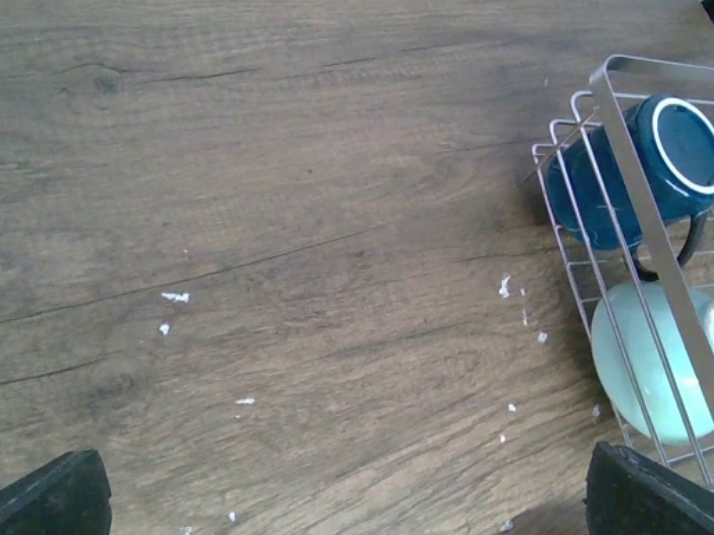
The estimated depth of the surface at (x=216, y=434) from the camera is 28.8 centimetres.
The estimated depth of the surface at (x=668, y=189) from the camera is 34.9 centimetres.
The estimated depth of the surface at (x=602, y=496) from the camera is 8.9 centimetres.
